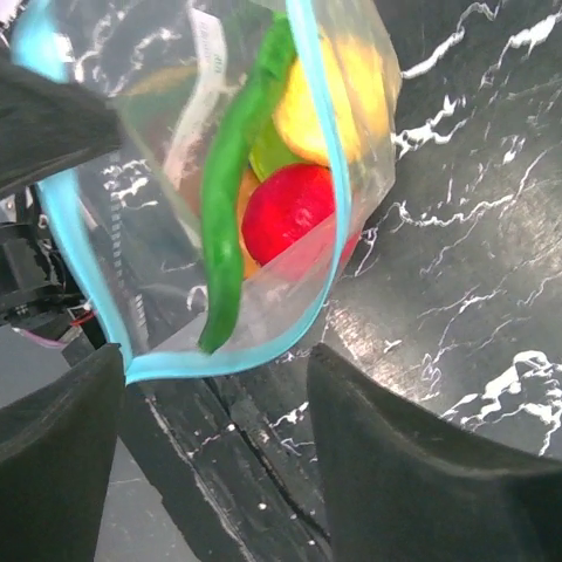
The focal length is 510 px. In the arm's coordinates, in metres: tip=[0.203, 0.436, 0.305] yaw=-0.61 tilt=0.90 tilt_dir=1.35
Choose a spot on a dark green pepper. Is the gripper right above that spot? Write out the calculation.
Dark green pepper: at (221, 281)
Where the gripper would land: (265, 330)
Offset right in the image ~ -0.017 m
Offset up in the image ~ 0.017 m
Image right, in the arm's axes = (cos(yaw), sin(yaw)) = (cos(-0.61), sin(-0.61)) = (0.820, -0.573)
Image up, in the arm's axes = (-sin(yaw), cos(yaw)) = (0.573, 0.820)
Move = offset right * image right + offset up * image up = -0.017 * (0.820, -0.573) + 0.017 * (0.573, 0.820) = (-0.004, 0.024) m
Goal = tip + move = (0.203, 0.436) + (-0.004, 0.024) = (0.199, 0.460) m
Length of the move = sqrt((-0.004)**2 + 0.024**2) = 0.024 m
Lined up (within 0.02 m)? 0.024 >= 0.02, so no
